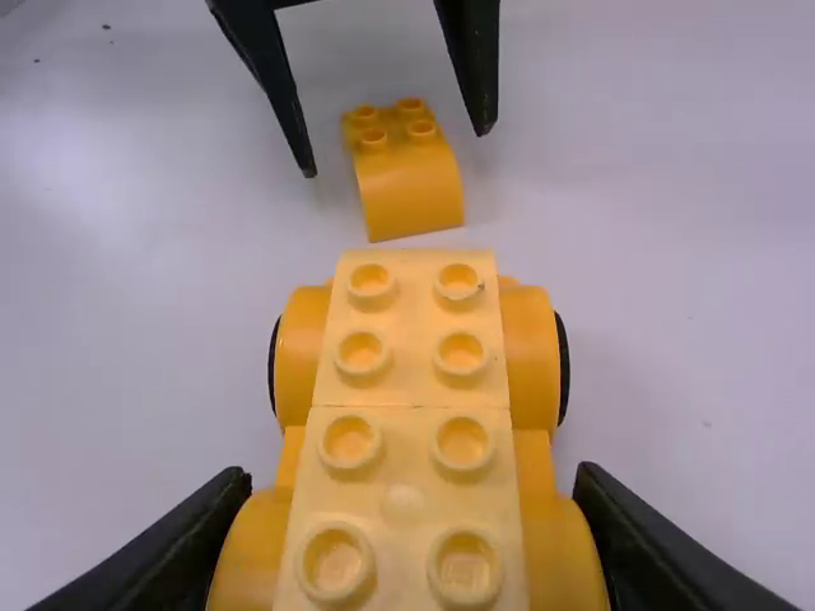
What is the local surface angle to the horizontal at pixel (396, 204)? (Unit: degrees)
70 degrees
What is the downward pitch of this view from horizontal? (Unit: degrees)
49 degrees
